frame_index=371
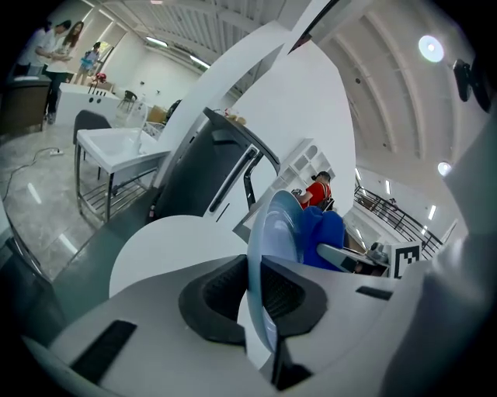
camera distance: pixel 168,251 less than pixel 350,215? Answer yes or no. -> yes
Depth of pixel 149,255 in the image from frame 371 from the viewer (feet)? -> approx. 0.7 ft
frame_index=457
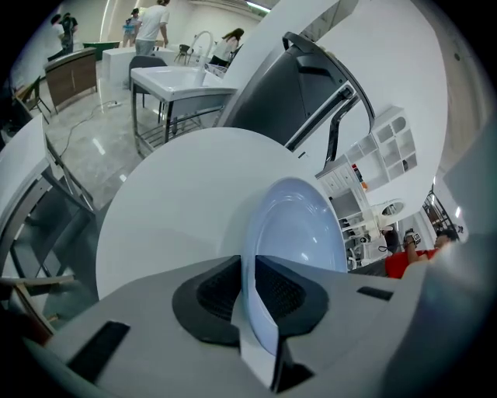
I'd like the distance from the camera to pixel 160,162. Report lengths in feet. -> approx. 0.3 ft
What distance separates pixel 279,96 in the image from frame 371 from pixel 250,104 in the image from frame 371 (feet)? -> approx. 1.7 ft
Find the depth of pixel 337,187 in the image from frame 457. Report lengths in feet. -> approx. 4.6 ft
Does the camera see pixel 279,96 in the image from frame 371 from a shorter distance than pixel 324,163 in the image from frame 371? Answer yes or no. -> yes
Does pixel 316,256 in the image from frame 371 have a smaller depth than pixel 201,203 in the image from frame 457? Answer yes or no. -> no
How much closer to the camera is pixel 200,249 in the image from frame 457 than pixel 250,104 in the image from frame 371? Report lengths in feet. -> 5.0 ft
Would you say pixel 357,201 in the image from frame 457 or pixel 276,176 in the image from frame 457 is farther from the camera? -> pixel 357,201 in the image from frame 457
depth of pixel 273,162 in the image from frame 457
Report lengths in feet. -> approx. 0.7 ft
